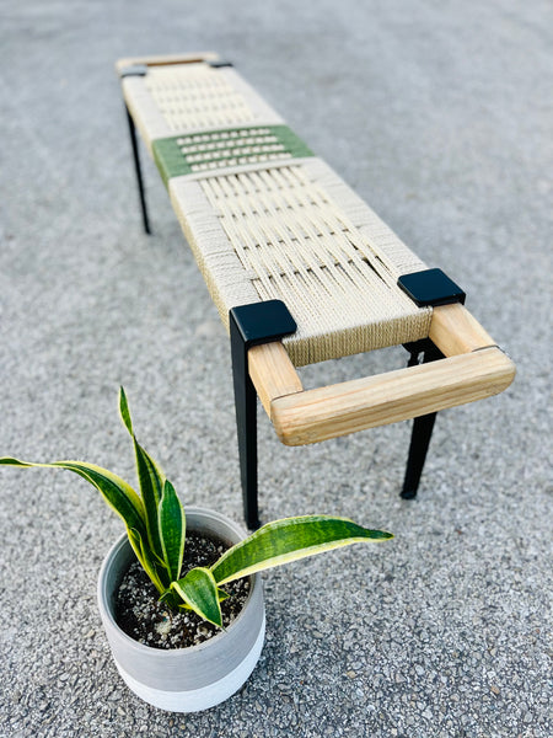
Of the two, point 502,598 and the plant pot, which one is farther back? Answer: point 502,598
Quick sanity check: the bench more than 200 centimeters out from the camera? Yes or no? Answer: no
From this vantage point, how far off is point 46,422 (centimeters)? Answer: about 190 centimeters
From this vantage point, how far off is point 73,485 (centimeters)? Answer: about 176 centimeters
For the log: distance between the plant pot at 192,663 and the bench at 301,267 (centimeters)? Answer: about 64 centimeters
How far away does point 396,472 sit from the point where this was shot (centimeters)? Answer: about 178 centimeters
